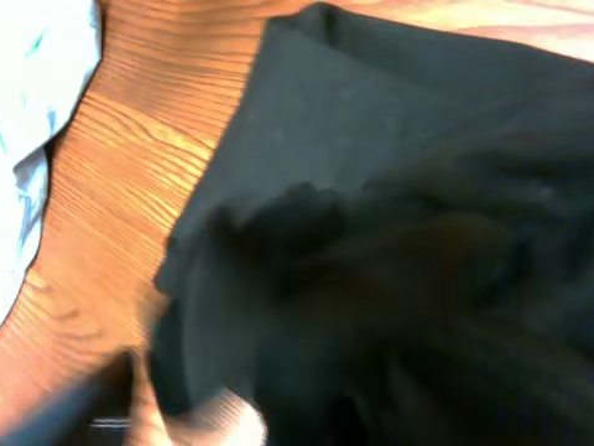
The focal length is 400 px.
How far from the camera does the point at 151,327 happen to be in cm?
28.1

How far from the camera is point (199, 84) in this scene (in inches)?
10.76

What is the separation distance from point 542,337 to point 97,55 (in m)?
0.344

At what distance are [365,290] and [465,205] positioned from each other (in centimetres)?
6.4

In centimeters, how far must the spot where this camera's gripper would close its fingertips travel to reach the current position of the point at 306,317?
8.0

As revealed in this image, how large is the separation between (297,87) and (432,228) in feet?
0.363

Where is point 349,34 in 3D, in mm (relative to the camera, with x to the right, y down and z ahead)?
(30, -109, 234)

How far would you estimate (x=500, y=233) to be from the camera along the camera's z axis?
19.3cm

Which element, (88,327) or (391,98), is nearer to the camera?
(391,98)

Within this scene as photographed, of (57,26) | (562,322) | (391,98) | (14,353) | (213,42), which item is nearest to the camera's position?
(562,322)

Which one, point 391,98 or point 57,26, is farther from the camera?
point 57,26

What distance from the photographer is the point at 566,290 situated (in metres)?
0.181

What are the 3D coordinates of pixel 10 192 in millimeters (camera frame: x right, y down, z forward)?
(-235, -25, 306)

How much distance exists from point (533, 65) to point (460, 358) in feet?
0.469

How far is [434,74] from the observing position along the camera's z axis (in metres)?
0.216

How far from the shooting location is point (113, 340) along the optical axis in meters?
0.293

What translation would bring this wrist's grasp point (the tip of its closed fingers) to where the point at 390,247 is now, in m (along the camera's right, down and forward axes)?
(0.055, -0.023, 0.107)

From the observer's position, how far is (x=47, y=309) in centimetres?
32.2

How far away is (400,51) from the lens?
8.79 inches

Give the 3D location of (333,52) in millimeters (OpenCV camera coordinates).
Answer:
(20, -98, 233)

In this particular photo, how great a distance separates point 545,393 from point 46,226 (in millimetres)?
360

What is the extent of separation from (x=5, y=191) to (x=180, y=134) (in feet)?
0.536

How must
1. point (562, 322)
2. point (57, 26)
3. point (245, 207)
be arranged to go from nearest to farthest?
point (562, 322) → point (245, 207) → point (57, 26)

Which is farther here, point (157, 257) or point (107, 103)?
point (107, 103)

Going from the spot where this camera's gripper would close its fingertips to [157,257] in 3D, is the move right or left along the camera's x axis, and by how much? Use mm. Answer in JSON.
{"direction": "left", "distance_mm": 91}

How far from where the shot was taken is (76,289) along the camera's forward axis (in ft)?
1.016

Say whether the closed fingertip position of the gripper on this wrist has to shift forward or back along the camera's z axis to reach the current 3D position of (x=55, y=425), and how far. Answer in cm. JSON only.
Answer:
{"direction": "back", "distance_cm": 3.9}
